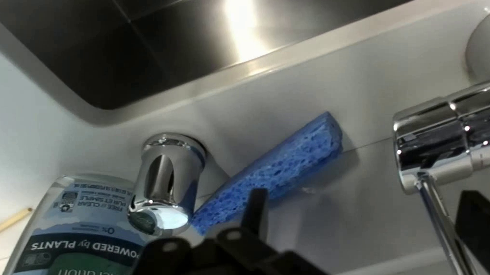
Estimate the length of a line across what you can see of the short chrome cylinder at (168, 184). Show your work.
Actual size ≈ 4.0 cm
Endpoints: (137, 177), (196, 191)
Size in the image = sqrt((196 - 137)^2 + (191 - 177)^2) = 61 px
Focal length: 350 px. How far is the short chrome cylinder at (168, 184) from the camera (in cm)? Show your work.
Depth = focal length * actual size / size in the image = 350 * 4.0 / 61 = 23.0 cm
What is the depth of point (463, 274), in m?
0.155
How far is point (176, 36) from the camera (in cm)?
36.6
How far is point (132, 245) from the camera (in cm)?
25.2
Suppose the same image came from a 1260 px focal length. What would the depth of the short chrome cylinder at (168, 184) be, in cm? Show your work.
Depth = focal length * actual size / size in the image = 1260 * 4.0 / 61 = 82.6 cm
